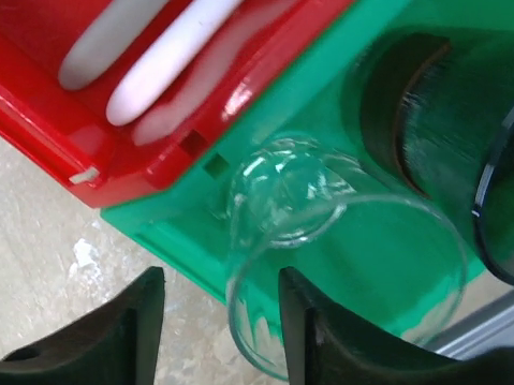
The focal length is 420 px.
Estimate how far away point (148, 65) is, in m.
0.153
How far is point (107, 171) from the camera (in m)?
0.158
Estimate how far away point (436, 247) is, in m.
0.180
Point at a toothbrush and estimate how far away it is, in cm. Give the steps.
Location: (182, 40)
Edges: (170, 26), (198, 51)
Apparent span = √((198 - 170)² + (51 - 26)²) = 38 px
Physical span ≈ 1.3 cm
Depth = focal length · physical span / apparent span = 420 · 1.3 / 38 = 14.4 cm
